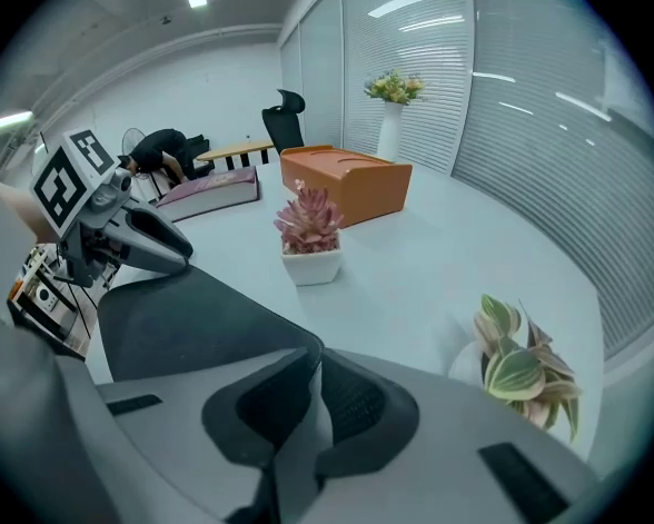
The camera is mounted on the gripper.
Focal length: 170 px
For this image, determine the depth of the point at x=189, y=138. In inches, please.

82.1

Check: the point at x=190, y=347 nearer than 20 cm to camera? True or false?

true

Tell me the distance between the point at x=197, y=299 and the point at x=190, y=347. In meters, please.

0.047

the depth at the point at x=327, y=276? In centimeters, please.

15.9

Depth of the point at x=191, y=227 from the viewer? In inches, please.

9.9

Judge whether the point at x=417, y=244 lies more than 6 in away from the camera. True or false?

true

